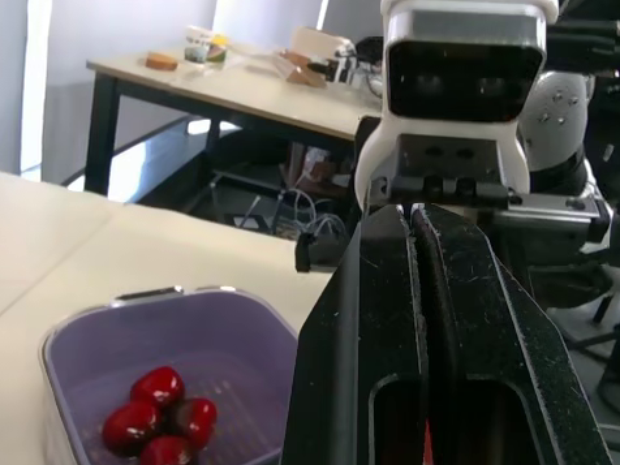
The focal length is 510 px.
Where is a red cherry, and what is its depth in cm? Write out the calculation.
Pixel: (132, 423)
Edge pixels: (115, 412), (146, 442)
Apparent span = √((146 − 115)² + (442 − 412)²) = 43 px
Real span ≈ 2.5 cm
Distance from the camera = focal length × real span / apparent span = 510 × 2.5 / 43 = 29.7 cm
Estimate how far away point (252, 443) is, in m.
0.327
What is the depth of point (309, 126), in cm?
117.6
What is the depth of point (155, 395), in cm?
31.6
